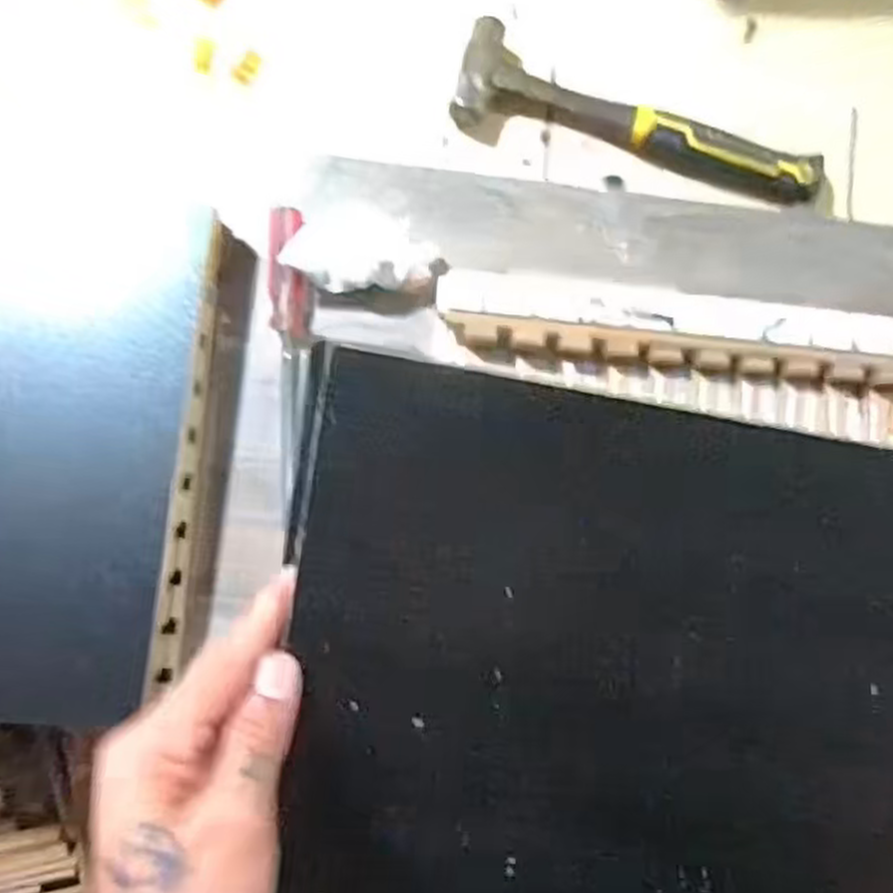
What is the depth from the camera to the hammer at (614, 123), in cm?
58.0
